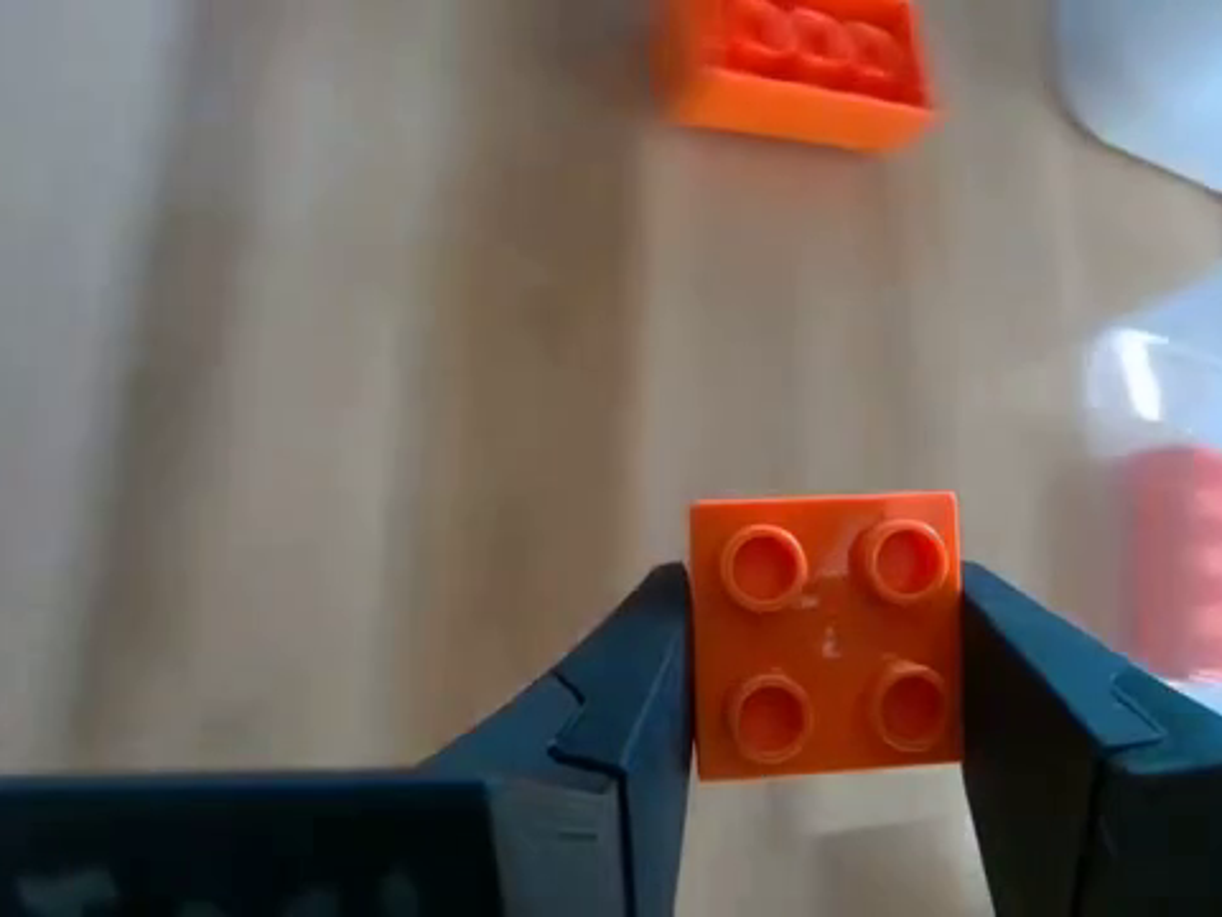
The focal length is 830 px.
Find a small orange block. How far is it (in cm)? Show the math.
Pixel: (826, 571)
Edge pixels: (822, 499), (832, 771)
Size in pixels = sqrt((832 - 822)**2 + (771 - 499)**2) = 272 px
Real size ~ 3.0 cm
Distance from the camera = focal length * real size / size in pixels = 830 * 3.0 / 272 = 9.2 cm
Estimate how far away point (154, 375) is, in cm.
13.0
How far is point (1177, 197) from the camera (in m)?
0.291
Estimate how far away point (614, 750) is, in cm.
6.2
